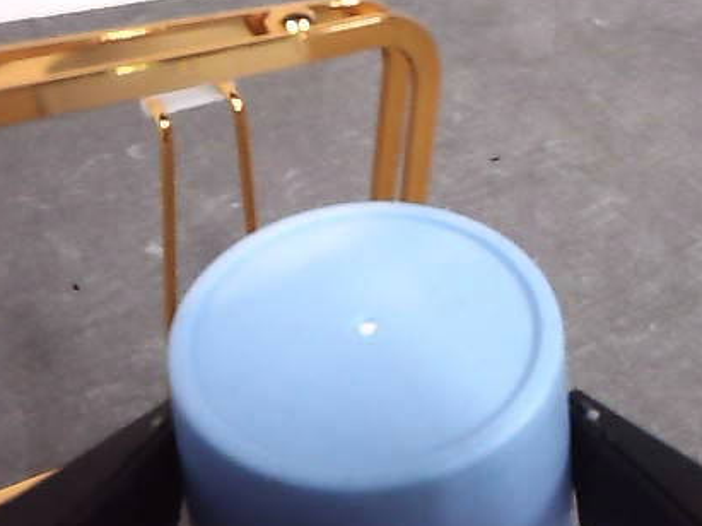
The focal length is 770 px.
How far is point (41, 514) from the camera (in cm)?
9.0
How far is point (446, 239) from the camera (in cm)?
11.8
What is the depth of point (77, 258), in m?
0.353
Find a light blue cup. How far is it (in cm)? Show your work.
Pixel: (369, 349)
Edges: (180, 450), (567, 433)
Size in pixels = √((567 − 180)² + (450 − 433)²) = 387 px
True size ≈ 5.2 cm
Distance from the camera = focal length × true size ÷ size in pixels = 770 × 5.2 ÷ 387 = 10.3 cm
